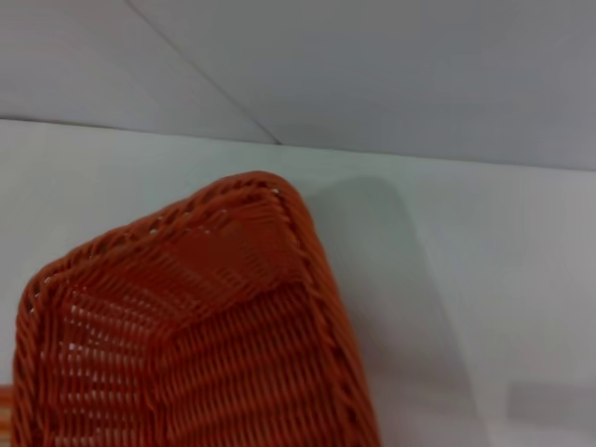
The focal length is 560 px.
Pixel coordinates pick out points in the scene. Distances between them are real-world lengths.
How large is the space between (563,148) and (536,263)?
68mm

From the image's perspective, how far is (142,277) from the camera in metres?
0.365

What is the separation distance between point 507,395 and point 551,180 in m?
0.133

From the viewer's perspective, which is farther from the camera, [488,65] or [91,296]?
[91,296]

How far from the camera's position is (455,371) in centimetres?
33.0

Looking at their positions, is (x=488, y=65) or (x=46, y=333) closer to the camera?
(x=488, y=65)

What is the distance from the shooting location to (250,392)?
14.19 inches

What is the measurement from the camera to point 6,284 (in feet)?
1.635

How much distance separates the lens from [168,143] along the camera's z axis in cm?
48.1

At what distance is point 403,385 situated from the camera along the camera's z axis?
1.107 ft

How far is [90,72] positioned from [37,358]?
0.203 meters

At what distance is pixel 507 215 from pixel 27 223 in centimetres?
41.3

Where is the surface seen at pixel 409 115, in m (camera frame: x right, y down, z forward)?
(0.061, -0.064, 0.330)

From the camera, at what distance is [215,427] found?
36.0 centimetres

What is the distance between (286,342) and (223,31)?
0.191 metres

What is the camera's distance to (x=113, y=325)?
0.380 metres

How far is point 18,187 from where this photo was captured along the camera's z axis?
543mm

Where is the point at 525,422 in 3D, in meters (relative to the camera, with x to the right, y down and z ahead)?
(0.120, 0.107, 0.309)

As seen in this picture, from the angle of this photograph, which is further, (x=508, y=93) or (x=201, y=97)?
(x=201, y=97)

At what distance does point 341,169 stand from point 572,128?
15.1 centimetres

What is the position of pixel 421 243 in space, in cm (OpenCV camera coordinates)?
(7.4, 1.2, 35.5)
